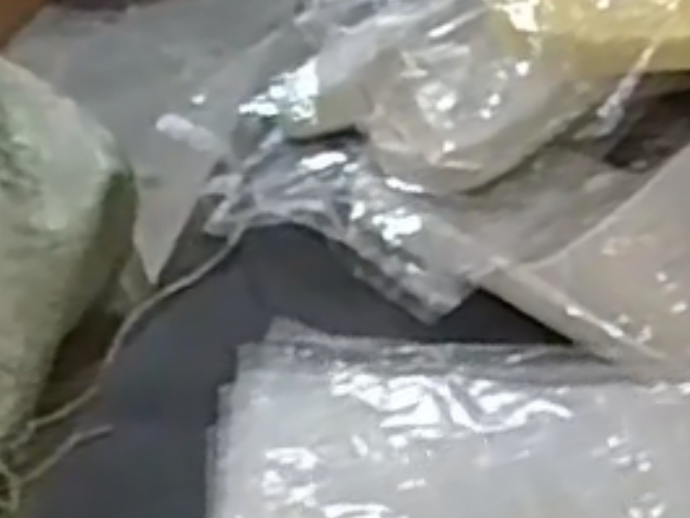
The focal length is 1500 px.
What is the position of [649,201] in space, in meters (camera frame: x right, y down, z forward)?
(0.132, -0.025, 0.642)

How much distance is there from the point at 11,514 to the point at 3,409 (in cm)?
5.7

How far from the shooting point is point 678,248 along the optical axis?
0.64 metres

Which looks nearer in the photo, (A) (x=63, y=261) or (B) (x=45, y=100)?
(A) (x=63, y=261)

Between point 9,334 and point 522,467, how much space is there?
0.26 metres

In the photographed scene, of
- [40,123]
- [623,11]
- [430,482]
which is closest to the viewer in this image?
[430,482]

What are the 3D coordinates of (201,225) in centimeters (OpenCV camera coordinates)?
(-7.0, -1.7, 75.1)

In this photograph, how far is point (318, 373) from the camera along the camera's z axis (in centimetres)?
57.1

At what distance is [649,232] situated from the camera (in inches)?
24.92

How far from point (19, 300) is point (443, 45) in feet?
0.74

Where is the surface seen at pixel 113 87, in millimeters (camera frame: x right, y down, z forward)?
(-380, -283, 2508)

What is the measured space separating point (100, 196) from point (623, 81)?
0.835 feet

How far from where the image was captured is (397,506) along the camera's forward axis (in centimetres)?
51.3

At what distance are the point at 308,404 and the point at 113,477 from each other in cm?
13.1

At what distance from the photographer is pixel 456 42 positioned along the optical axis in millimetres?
715

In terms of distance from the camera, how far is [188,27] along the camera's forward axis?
247.4 cm

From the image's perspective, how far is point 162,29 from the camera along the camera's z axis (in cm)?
248.5

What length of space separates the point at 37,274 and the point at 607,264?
0.25 m

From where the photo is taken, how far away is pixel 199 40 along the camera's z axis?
247.8 centimetres

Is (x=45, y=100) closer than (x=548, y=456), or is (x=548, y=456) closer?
(x=548, y=456)

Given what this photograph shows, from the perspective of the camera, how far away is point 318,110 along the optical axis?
0.74m

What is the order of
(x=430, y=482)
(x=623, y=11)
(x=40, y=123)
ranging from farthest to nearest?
(x=40, y=123) > (x=623, y=11) > (x=430, y=482)

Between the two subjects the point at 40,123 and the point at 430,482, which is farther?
the point at 40,123
